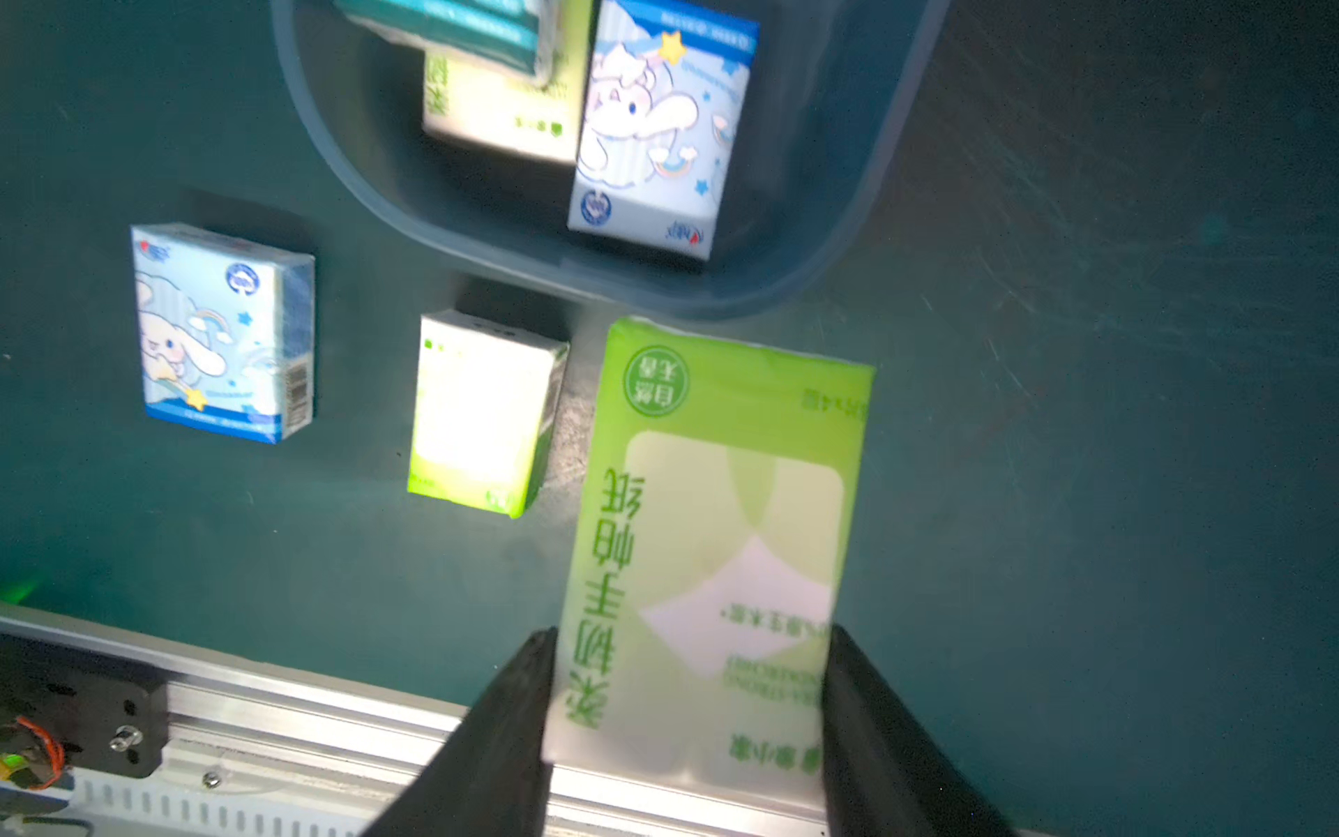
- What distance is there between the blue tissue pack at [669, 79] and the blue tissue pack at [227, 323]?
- About 18.6 cm.
